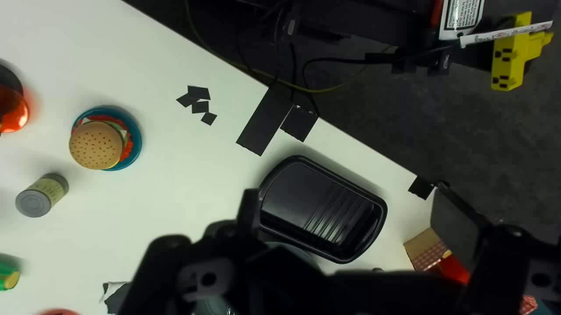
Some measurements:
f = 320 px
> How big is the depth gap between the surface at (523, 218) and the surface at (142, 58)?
~1190mm.
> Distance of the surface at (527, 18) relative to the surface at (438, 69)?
~134mm.
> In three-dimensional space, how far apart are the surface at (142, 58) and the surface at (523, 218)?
~1939mm.
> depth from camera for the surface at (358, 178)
~600mm.
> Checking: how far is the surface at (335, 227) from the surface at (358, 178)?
~105mm.
